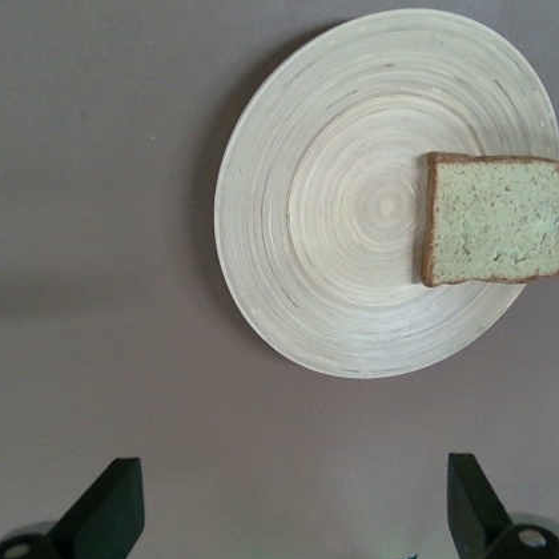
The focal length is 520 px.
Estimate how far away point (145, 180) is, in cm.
37.6
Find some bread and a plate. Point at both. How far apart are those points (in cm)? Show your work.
Bread: at (507, 217), depth ≈ 43.9 cm
Plate: at (321, 184), depth ≈ 41.1 cm
Gap across the image ≈ 16.0 cm
Depth gap = 43.9 - 41.1 = 2.8 cm
Straight-line distance = sqrt(gap across the image^2 + depth gap^2) = sqrt(16.0^2 + 2.8^2) = 16.2 cm
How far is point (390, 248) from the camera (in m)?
0.46
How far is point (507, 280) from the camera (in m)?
0.46
